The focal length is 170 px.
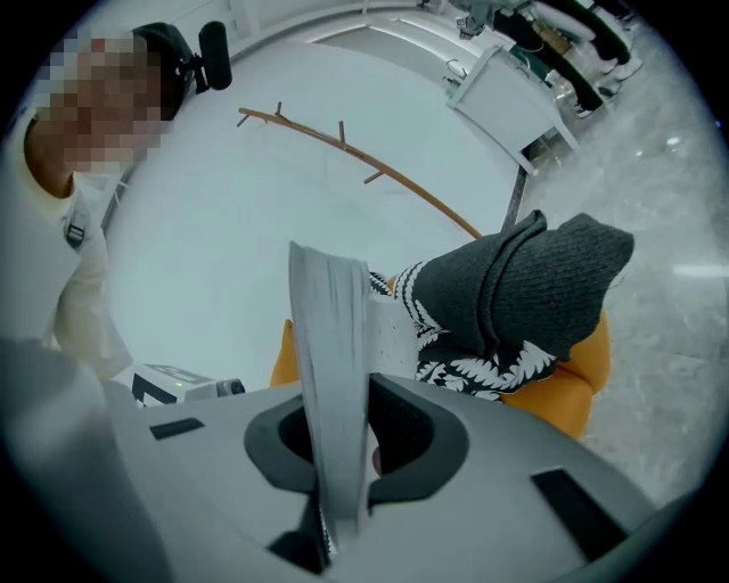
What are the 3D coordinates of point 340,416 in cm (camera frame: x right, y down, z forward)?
(-1.1, 6.5, 7.6)

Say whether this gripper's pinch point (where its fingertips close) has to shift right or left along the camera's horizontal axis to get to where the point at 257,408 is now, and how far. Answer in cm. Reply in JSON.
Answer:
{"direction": "left", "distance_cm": 3.6}

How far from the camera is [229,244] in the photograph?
620 mm

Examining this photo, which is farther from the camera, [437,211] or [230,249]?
[437,211]

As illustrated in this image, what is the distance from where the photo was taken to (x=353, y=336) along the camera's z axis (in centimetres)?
8.3

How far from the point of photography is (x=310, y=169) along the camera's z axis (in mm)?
665

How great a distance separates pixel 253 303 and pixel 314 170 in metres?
0.635

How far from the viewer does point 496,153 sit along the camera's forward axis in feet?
2.846

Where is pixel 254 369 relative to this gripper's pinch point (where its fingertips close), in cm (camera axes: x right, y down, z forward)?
(-45.0, 28.8, 52.0)

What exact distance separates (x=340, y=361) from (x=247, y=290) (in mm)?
721

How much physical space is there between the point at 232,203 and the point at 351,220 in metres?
0.543

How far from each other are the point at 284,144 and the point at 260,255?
560 millimetres

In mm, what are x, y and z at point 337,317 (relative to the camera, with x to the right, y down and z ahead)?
(-12, 13, 80)

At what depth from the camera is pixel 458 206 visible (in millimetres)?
779

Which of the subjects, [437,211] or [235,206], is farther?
[437,211]

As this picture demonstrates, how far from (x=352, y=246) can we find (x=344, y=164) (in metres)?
0.397

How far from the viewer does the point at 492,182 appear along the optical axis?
83.3cm

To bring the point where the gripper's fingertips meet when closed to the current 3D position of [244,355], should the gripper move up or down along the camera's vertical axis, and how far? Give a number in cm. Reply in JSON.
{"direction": "down", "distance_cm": 22.9}

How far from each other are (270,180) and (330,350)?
855mm

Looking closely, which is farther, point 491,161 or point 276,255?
point 491,161

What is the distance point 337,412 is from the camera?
7.5 centimetres

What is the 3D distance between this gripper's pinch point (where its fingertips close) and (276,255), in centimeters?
67.1

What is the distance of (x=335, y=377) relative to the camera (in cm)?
7.7

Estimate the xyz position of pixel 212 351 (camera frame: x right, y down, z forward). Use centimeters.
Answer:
(-66.2, 27.5, 59.9)

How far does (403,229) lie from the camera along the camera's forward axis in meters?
0.729
